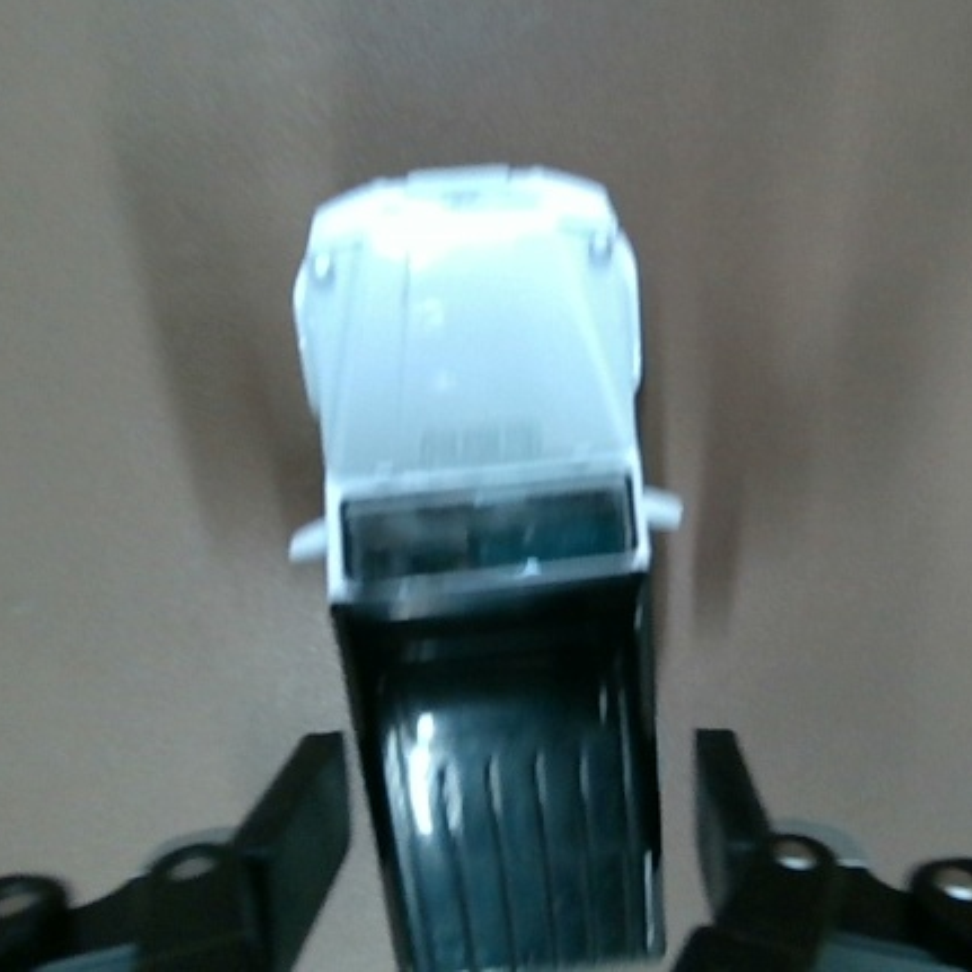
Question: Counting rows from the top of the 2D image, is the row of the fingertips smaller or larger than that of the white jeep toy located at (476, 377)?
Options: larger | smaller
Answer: larger

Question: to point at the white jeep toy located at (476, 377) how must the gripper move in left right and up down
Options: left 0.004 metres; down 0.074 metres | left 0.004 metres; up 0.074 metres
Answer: left 0.004 metres; up 0.074 metres

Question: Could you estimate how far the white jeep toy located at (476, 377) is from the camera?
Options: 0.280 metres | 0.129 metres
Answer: 0.129 metres

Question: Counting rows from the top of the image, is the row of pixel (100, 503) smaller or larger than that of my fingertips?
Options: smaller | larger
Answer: smaller

